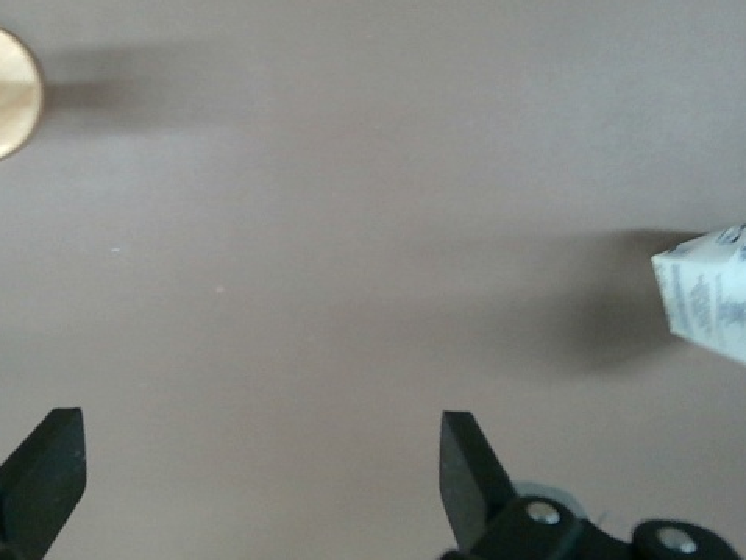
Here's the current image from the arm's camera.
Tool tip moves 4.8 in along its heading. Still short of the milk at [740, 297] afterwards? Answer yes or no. yes
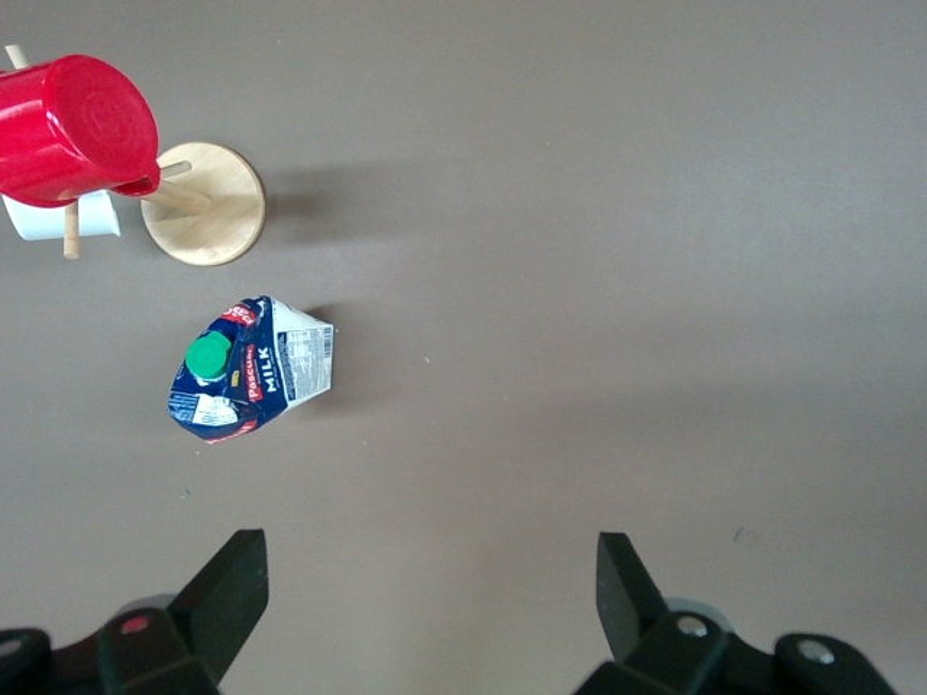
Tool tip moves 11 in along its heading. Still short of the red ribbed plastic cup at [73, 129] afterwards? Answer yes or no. no
